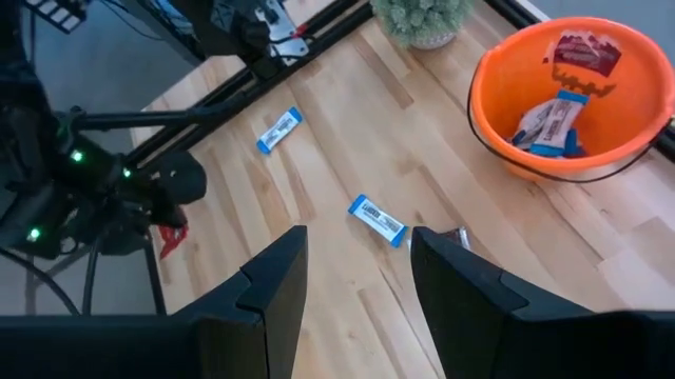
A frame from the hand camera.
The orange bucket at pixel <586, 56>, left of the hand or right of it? right
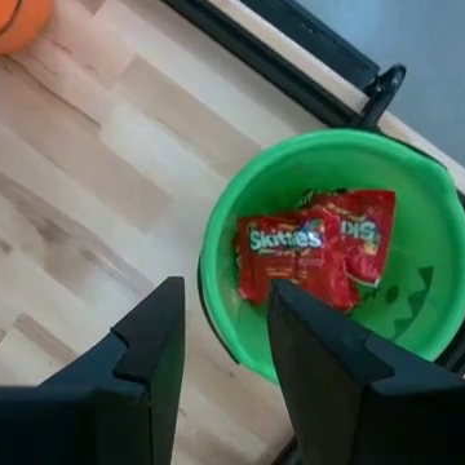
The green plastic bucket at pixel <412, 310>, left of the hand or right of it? right
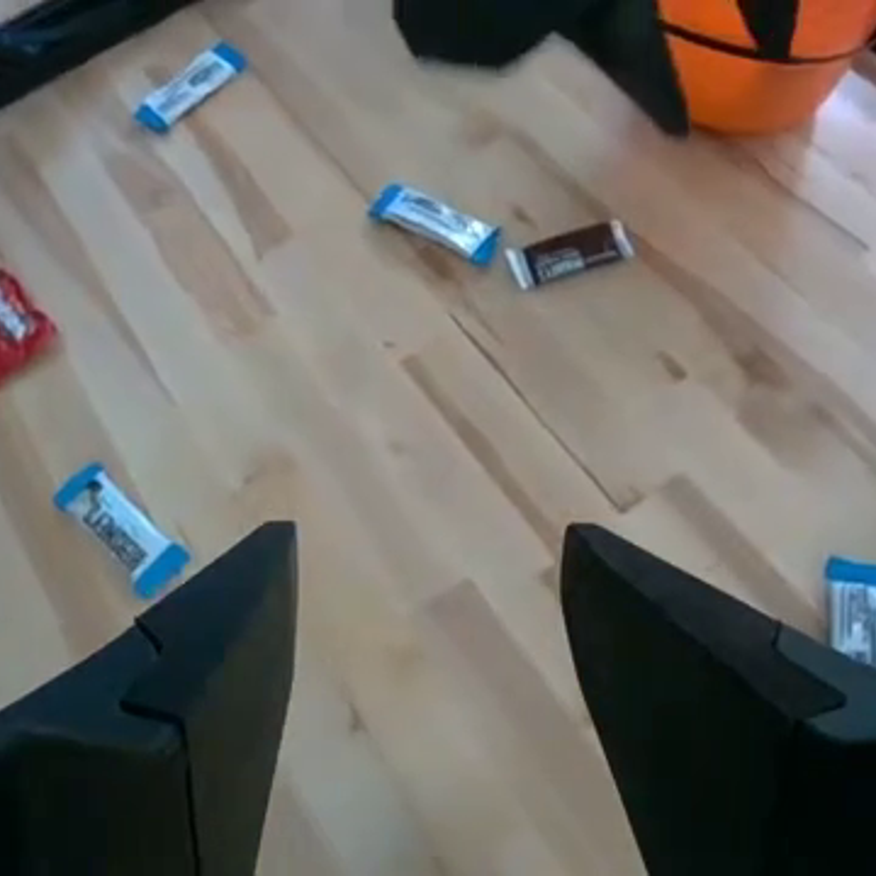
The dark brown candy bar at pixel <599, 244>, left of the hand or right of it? right
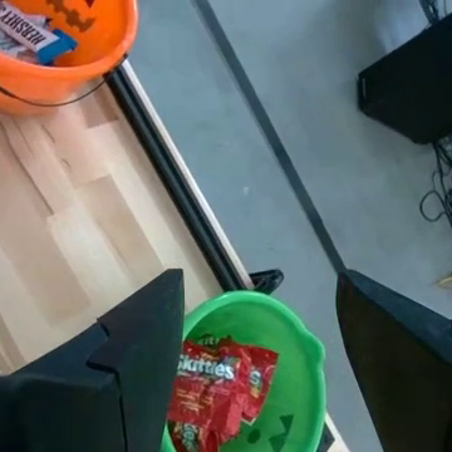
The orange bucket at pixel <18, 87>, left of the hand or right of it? left
